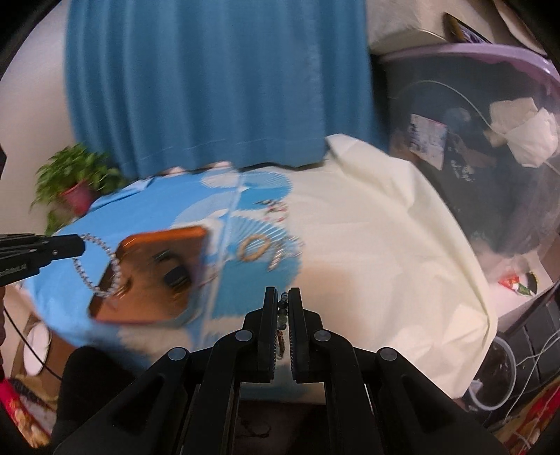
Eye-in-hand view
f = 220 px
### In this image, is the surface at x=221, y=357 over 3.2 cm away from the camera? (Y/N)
Y

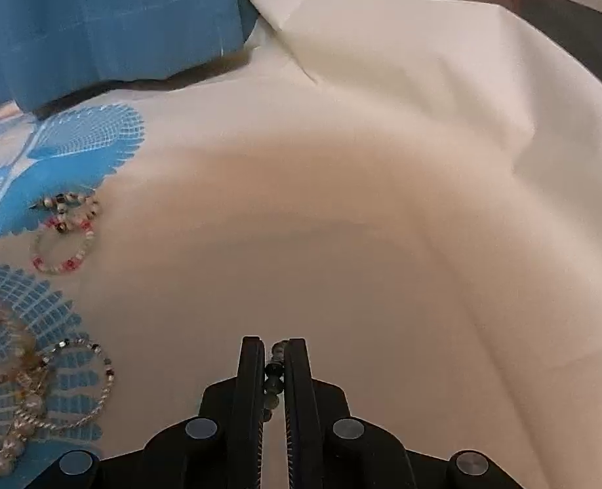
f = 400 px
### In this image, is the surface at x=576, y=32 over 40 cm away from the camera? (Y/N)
N

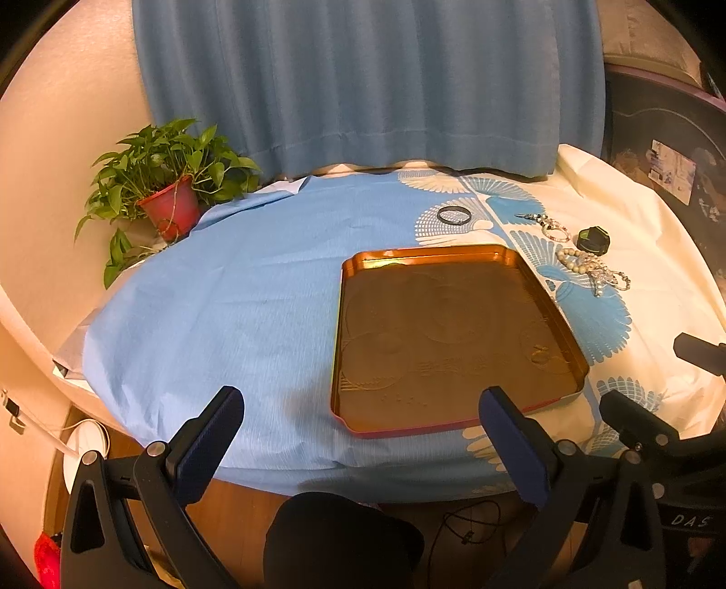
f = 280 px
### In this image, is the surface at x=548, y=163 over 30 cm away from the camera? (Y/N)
Y

